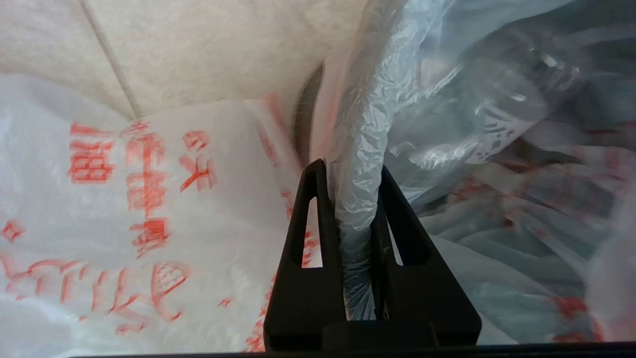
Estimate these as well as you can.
checking depth order, the new bag at <124, 198> or the surface at <187, 282> nearer the camera?
the new bag at <124, 198>
Guess how far the surface at <237, 303> is from the lens.
301 mm
Tell which is farther away: the surface at <155, 303> or the surface at <539, 126>.
the surface at <155, 303>
So which is further, the surface at <29, 331> or the surface at <446, 97>?
the surface at <29, 331>
Estimate how far from the lens the surface at <185, 305> is.
313 mm
